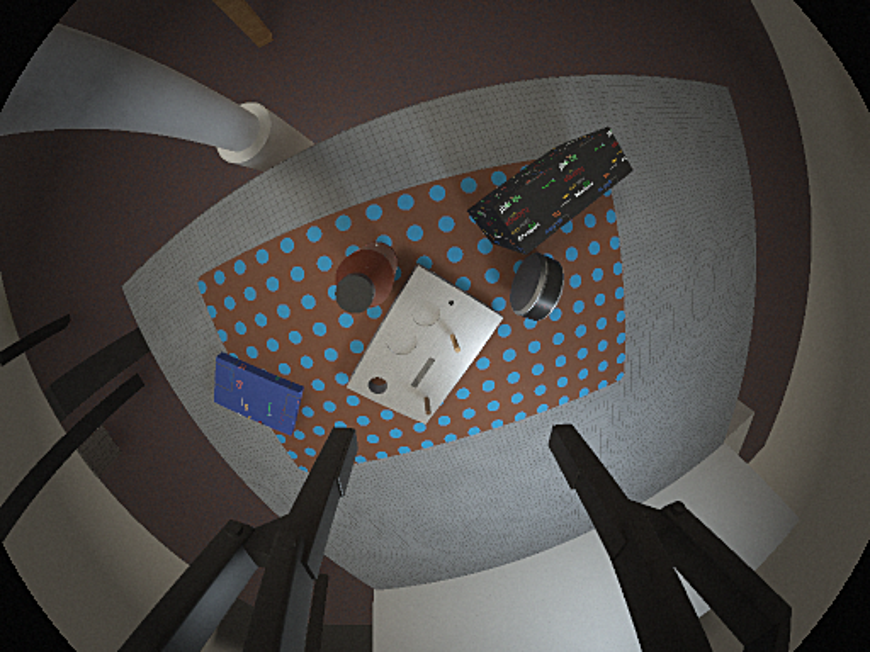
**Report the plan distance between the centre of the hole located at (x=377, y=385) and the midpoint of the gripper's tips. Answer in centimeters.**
17 cm

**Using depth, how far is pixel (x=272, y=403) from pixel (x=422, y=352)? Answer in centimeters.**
26 cm

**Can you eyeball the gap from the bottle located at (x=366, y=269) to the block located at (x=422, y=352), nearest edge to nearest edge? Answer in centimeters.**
2 cm

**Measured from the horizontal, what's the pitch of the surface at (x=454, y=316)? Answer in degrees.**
0°

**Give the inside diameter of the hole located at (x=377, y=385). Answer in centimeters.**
3 cm

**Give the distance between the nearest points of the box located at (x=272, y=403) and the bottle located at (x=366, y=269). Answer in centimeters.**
20 cm

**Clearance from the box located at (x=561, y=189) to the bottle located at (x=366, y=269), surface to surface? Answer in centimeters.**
11 cm

